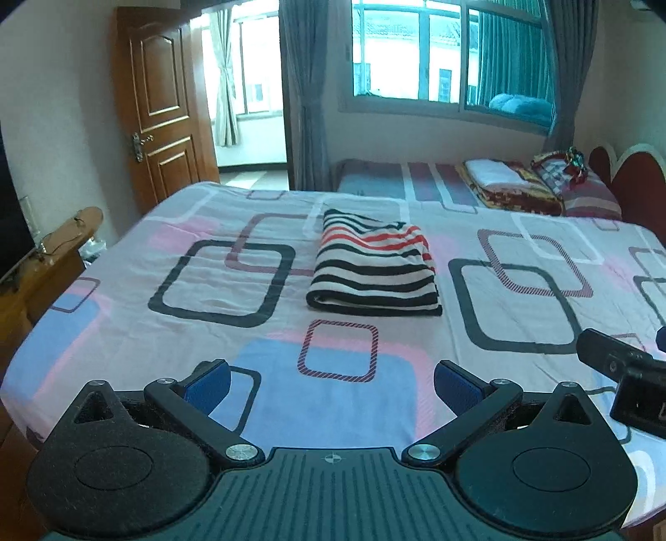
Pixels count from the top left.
Need to know if the bed at [125, 266] is further from the camera than the spot at [373, 156].
(a) Yes
(b) No
b
The spot at [135, 59]: how much farther than the spot at [434, 343]?
(a) 31.4 in
(b) 7.9 in
(c) 15.8 in
(d) 62.4 in
a
Which one's further back, the spot at [155, 100] or the shirt at [375, 271]?
(a) the spot at [155, 100]
(b) the shirt at [375, 271]
a
What's the camera's distance to the spot at [451, 52]?
(a) 145.9 in
(b) 70.1 in
b
how far away is the spot at [285, 235] from the camera in this shot
(a) 28.1 in
(b) 42.3 in
a
What's the distance to the spot at [342, 209] from the camera position?
(a) 19.8 in
(b) 32.1 in
b
Q: distance between the spot at [155, 100] and the shirt at [375, 271]?
(a) 79.4 in
(b) 41.0 in
(c) 21.1 in
(d) 10.9 in
a
